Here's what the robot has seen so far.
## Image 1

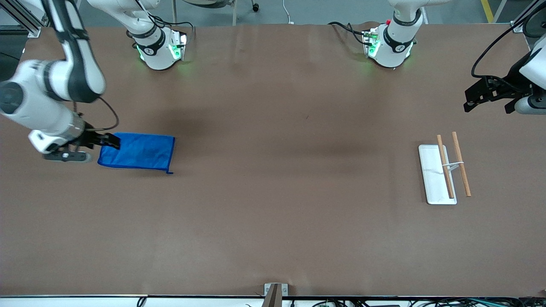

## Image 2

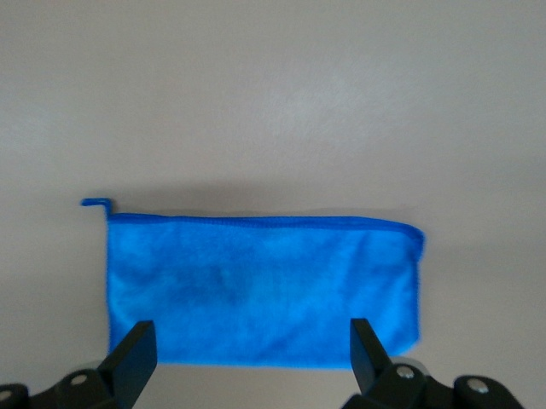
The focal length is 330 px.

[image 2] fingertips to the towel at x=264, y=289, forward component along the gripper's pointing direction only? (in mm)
Approximately 132 mm.
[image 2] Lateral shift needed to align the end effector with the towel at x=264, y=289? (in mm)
Looks like 3 mm to the right.
